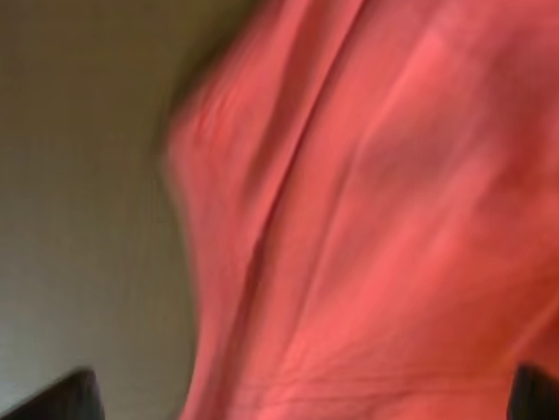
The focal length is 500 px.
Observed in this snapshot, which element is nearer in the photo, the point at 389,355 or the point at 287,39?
the point at 287,39

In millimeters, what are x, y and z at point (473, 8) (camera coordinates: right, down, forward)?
(83, -87, 212)

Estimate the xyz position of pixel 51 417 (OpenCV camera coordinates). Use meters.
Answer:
(-0.035, 0.032, 0.078)

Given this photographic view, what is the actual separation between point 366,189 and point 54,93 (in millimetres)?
136

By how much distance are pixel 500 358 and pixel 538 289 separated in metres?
0.042

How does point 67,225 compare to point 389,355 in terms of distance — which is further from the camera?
point 389,355

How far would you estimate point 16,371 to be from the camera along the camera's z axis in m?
0.235

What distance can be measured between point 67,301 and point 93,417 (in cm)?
14.8

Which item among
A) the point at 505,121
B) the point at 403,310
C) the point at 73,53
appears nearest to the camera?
the point at 73,53

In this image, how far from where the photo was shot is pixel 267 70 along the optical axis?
211 mm

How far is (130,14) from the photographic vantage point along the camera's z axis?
20.1cm

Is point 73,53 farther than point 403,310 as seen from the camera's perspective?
No

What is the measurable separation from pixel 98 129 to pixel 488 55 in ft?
0.560

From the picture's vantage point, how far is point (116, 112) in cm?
21.0

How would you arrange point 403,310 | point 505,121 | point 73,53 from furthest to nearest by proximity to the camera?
point 403,310 → point 505,121 → point 73,53

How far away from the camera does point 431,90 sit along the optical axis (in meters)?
0.219

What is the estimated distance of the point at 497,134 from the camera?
22.8 cm

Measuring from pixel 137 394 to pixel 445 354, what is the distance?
0.156m

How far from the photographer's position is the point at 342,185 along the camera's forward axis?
0.744 ft

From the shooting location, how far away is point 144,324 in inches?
9.28

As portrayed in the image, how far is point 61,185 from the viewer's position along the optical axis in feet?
0.709

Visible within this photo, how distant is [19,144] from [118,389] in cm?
12.0

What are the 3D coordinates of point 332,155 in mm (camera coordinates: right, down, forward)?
(24, -24, 223)
